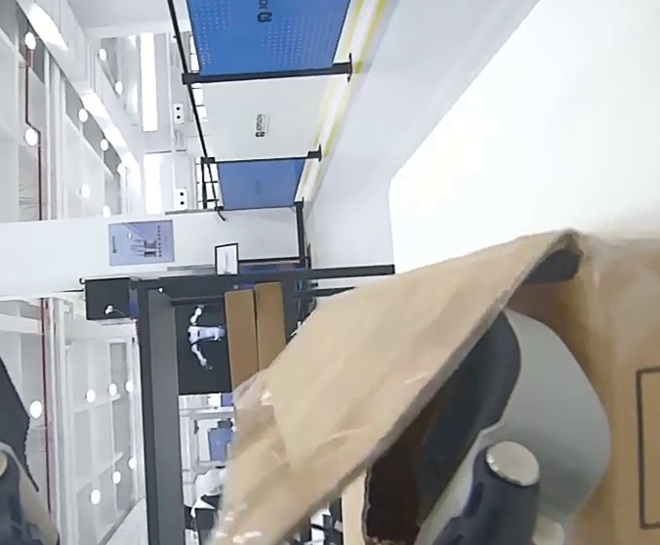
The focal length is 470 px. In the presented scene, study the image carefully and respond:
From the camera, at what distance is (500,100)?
0.451m

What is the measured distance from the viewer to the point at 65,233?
145.39 inches

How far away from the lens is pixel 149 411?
0.944 m

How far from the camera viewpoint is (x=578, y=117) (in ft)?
1.151

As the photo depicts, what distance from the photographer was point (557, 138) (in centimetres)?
37.5

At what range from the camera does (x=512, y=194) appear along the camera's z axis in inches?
17.47

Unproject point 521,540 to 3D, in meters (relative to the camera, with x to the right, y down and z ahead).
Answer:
(0.029, 0.040, 0.074)

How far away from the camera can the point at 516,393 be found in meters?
0.088

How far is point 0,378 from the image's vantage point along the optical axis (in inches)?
3.73

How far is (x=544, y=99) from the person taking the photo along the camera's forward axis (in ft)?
1.268

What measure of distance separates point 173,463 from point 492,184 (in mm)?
903

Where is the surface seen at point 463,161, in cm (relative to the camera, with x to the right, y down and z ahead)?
(14.2, -11.6, 53.6)

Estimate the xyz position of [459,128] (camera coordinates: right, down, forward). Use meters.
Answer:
(0.139, -0.153, 0.541)
